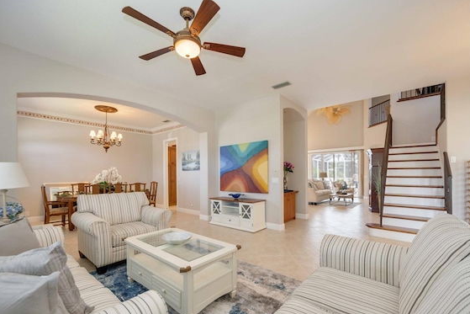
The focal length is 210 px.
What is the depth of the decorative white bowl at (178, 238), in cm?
222.9
